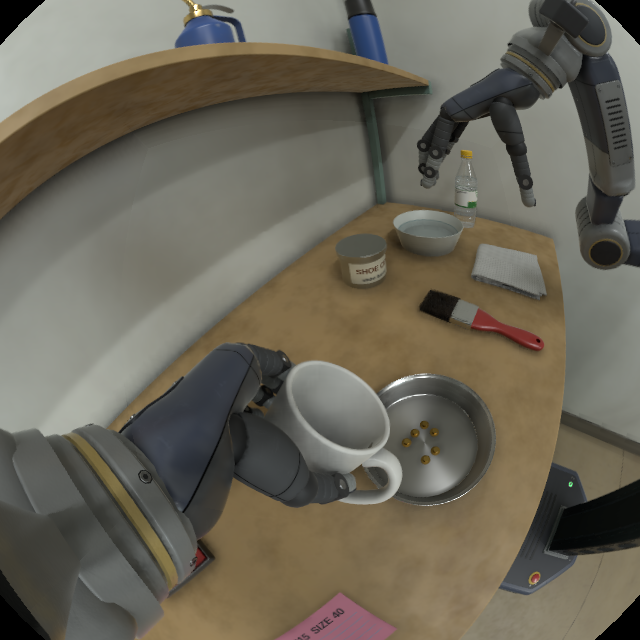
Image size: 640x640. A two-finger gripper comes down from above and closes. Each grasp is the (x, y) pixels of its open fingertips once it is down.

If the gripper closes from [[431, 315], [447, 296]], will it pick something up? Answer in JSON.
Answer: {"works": false, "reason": "off_balance"}

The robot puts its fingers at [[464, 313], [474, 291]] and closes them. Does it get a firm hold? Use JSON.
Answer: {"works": false, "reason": "finger_hits_object"}

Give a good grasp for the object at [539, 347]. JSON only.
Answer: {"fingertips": [[465, 337], [475, 302]]}

